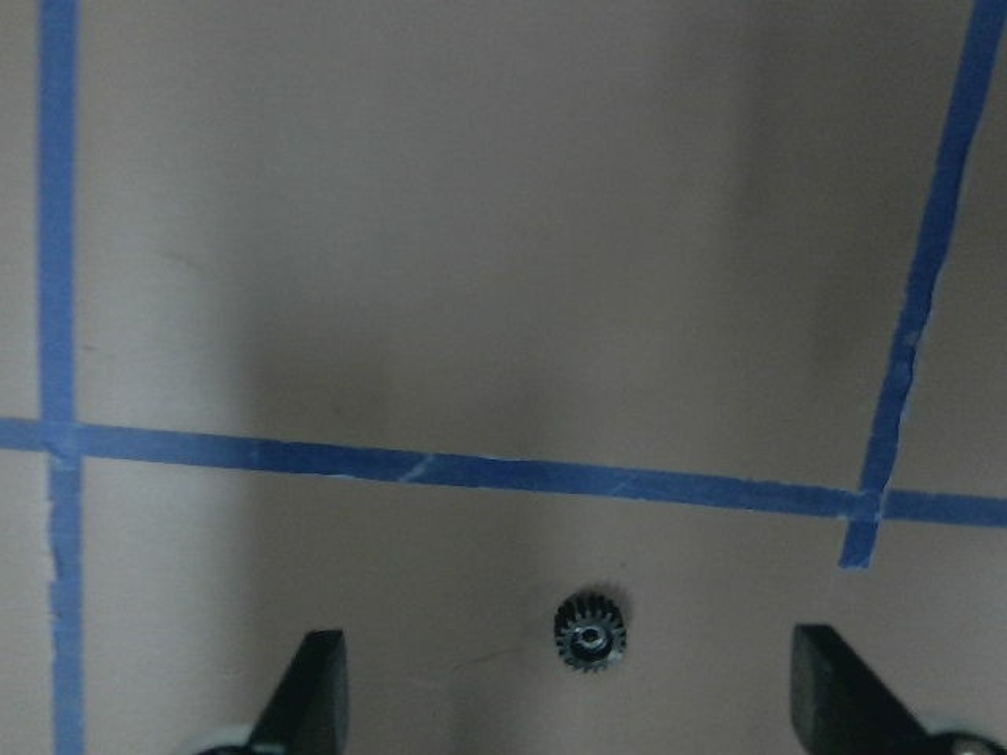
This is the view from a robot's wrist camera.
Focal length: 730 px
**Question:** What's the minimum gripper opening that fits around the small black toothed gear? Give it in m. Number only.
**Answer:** 0.022

